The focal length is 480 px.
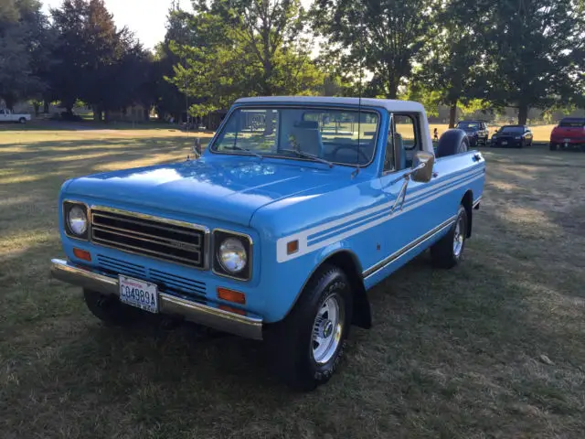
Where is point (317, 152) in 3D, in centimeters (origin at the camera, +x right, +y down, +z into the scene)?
(22, -58, 418)

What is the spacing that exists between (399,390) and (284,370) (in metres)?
0.87

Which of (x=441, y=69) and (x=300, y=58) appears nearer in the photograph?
(x=300, y=58)

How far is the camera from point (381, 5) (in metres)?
29.8

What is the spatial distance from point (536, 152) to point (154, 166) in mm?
26315

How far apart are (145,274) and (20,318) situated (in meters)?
1.83

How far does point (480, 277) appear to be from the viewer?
571 cm

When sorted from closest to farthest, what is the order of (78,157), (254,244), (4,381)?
(254,244)
(4,381)
(78,157)

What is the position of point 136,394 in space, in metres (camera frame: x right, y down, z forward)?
(-1.02, 1.15, 3.17)

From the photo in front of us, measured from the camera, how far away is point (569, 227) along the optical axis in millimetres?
8391

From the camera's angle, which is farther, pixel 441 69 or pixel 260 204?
pixel 441 69

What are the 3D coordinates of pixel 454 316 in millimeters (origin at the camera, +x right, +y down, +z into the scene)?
(1537, 922, 4594)

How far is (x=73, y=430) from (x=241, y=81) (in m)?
23.4

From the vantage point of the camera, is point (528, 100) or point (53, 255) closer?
point (53, 255)

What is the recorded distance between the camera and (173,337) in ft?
12.9

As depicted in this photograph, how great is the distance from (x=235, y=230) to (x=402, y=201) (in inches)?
76.5

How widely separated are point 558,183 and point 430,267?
32.1ft

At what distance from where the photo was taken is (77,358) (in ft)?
11.8

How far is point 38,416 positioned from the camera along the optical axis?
295 cm

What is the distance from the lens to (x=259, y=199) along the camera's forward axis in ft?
9.59

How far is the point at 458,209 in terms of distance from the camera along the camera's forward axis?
593 centimetres

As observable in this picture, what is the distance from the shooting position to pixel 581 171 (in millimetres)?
16781

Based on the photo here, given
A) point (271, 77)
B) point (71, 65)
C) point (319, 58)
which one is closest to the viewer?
point (271, 77)
